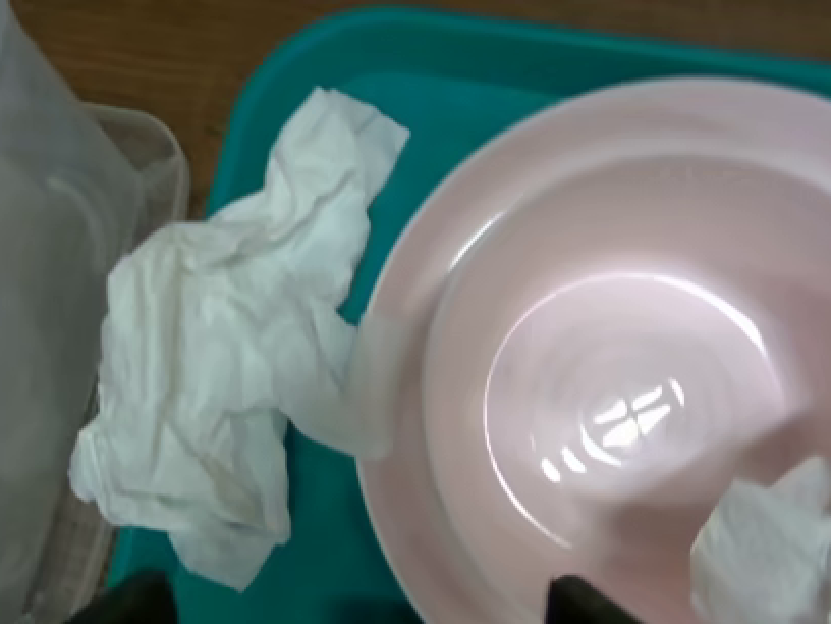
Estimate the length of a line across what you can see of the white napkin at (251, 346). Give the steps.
True size ~ 14.4 cm
Edge pixels: (204, 575), (300, 108)
Size in pixels = sqrt((300 - 204)**2 + (575 - 108)**2) = 477 px
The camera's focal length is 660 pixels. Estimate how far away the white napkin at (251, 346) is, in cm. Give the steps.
Distance from the camera = focal length * true size / size in pixels = 660 * 14.4 / 477 = 19.9 cm
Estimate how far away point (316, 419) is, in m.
0.18
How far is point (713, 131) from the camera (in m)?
0.18
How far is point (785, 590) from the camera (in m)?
0.13
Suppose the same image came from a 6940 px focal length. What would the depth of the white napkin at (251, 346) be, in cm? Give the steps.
Distance from the camera = focal length * true size / size in pixels = 6940 * 14.4 / 477 = 209.5 cm
